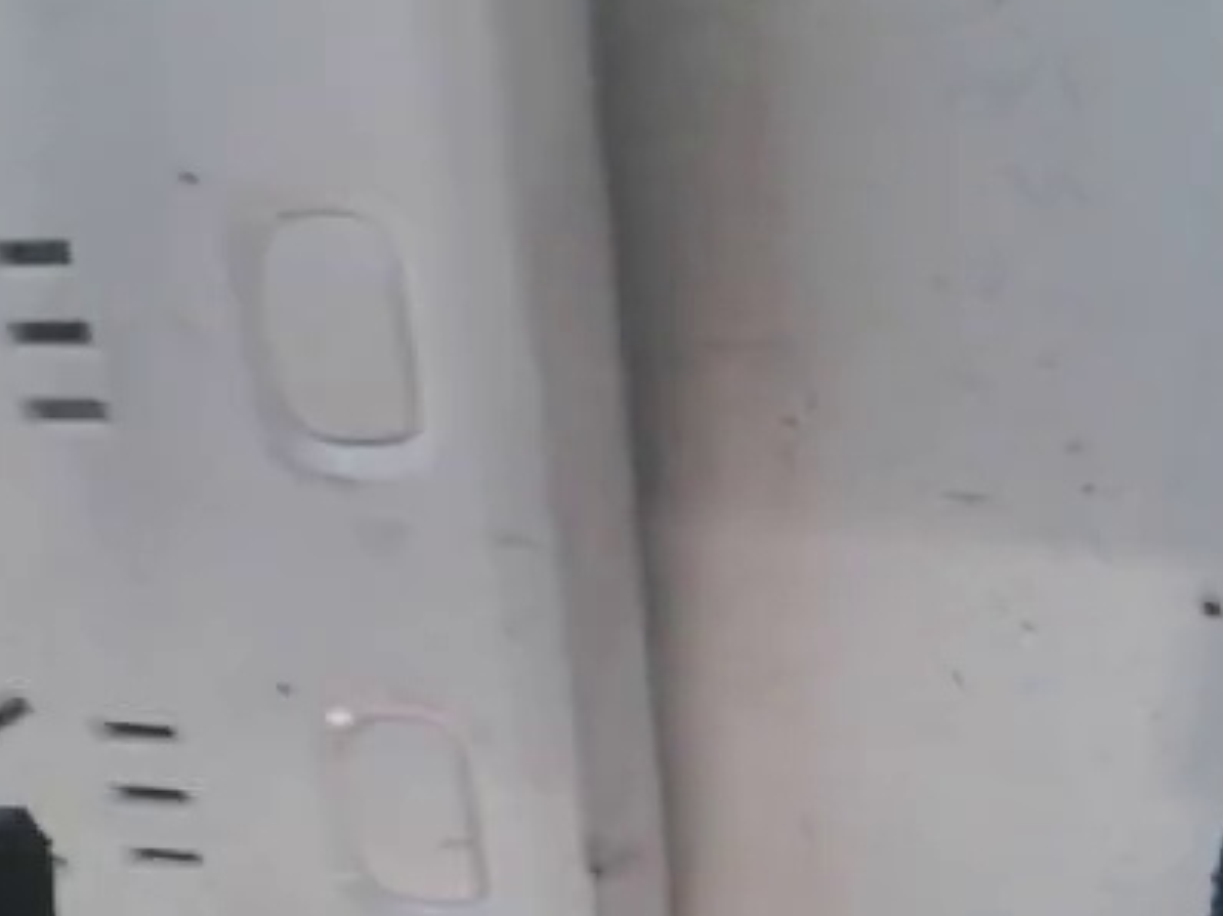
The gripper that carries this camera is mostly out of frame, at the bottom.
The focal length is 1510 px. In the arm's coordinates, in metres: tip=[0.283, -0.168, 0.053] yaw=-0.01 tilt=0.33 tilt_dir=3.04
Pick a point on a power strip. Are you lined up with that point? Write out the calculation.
Power strip: pixel (145, 185)
Spot straight below the gripper: (741, 727)
Offset right in the picture ≈ -0.042 m
Offset up in the picture ≈ 0.055 m
Picture right, in the arm's axes = (cos(yaw), sin(yaw)) = (cos(-0.01), sin(-0.01)) = (1.000, -0.010)
Picture up, in the arm's axes = (-sin(yaw), cos(yaw)) = (0.010, 1.000)
Move = offset right * picture right + offset up * picture up = -0.042 * (1.000, -0.010) + 0.055 * (0.010, 1.000) = (-0.041, 0.055) m
Goal = tip + move = (0.283, -0.168) + (-0.041, 0.055) = (0.242, -0.113) m
Distance to move = sqrt((-0.041)^2 + 0.055^2) = 0.069 m
Lined up (within 0.02 m)? 0.069 >= 0.02, so no
